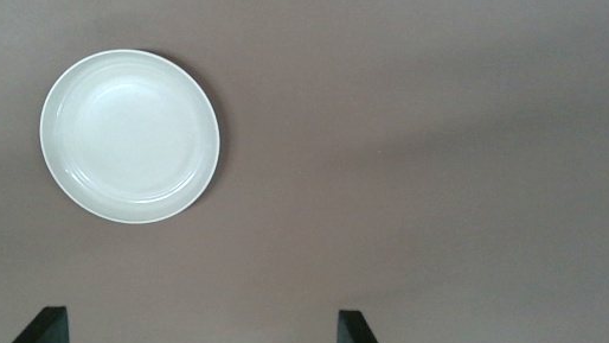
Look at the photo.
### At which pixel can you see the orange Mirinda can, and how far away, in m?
not in view

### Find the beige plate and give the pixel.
(129, 135)

